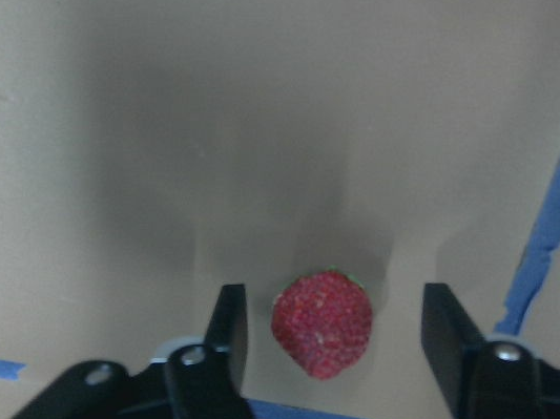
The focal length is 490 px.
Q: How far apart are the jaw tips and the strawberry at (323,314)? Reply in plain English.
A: My estimate: 0.6 cm.
